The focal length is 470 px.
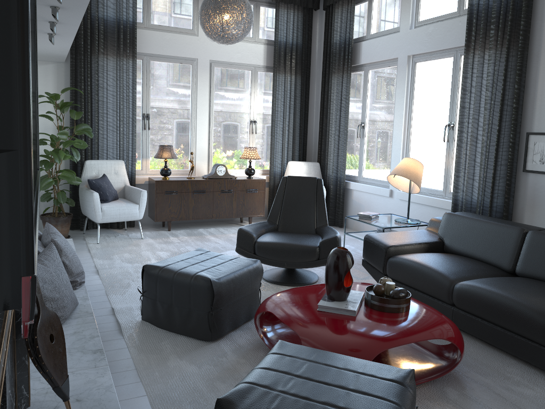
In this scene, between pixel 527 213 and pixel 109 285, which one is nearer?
pixel 109 285

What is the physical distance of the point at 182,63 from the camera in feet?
19.2

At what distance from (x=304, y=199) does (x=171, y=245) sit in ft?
5.11

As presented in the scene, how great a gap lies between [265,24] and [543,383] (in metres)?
5.23

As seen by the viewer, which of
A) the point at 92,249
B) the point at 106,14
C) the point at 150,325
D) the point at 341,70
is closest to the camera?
the point at 150,325

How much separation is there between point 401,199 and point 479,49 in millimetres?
1785

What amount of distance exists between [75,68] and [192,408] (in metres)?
4.31

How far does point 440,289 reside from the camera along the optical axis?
3010mm

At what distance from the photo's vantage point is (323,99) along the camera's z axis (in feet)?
21.1

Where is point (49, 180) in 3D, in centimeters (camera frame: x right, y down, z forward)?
(-219, -5, 464)

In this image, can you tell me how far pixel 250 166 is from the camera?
6.01 m

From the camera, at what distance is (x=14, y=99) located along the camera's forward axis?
1.45 ft

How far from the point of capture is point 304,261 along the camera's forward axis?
3621 millimetres

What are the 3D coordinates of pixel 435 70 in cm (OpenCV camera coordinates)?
(167, -118, 484)

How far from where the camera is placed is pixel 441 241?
3.74 m

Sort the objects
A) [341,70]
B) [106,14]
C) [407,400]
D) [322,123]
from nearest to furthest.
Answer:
[407,400] → [106,14] → [341,70] → [322,123]

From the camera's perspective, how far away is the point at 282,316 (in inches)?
95.3

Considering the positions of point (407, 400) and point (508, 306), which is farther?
point (508, 306)

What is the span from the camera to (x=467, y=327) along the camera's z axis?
285 cm

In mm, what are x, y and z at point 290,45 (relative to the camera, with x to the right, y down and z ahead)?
(247, -1886, 6354)

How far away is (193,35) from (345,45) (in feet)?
6.30

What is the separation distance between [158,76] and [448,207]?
3663 mm

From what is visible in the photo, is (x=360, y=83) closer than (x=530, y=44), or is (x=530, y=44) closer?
(x=530, y=44)
